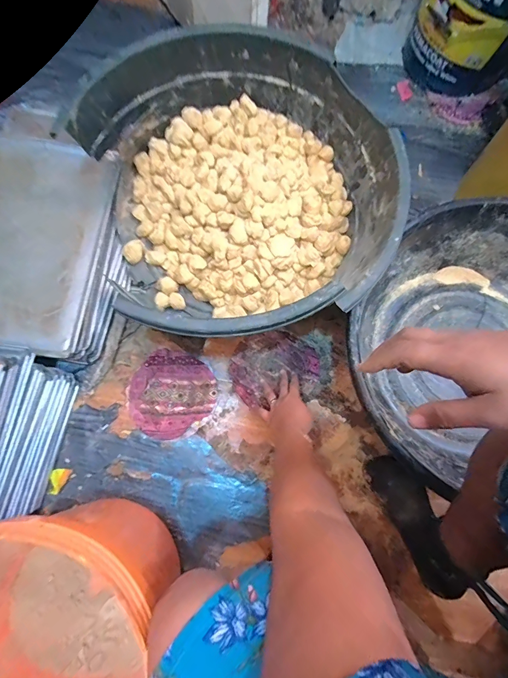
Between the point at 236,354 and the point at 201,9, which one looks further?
the point at 201,9

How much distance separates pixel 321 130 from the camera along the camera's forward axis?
0.733m

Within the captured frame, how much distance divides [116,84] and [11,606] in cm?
90.5

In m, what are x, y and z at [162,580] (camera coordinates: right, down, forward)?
(-0.120, 0.318, 0.441)

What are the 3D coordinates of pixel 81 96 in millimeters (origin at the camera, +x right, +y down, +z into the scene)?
(-303, -426, 587)

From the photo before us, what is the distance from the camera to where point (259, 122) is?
73.2cm

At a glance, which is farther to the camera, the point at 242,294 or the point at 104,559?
the point at 242,294

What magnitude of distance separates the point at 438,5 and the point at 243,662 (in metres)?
1.182

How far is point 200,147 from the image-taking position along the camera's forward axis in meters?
0.748

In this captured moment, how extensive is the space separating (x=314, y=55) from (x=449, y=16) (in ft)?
1.225

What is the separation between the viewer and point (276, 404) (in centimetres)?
68.8

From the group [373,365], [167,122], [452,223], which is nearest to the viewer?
[373,365]

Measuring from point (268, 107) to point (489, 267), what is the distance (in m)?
0.610

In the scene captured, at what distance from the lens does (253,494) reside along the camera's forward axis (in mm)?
647

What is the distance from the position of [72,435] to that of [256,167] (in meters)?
0.643

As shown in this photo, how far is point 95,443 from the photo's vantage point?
25.34 inches

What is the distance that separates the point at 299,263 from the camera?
2.282 ft

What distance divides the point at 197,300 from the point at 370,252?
35.8 cm

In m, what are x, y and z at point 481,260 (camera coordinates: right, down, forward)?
(0.497, -0.171, 0.730)

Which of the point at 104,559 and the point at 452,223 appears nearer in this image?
the point at 104,559

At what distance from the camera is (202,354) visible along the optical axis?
703mm

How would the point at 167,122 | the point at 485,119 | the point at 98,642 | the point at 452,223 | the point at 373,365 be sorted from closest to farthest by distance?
the point at 373,365 → the point at 98,642 → the point at 452,223 → the point at 167,122 → the point at 485,119

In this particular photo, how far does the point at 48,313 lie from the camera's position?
640mm
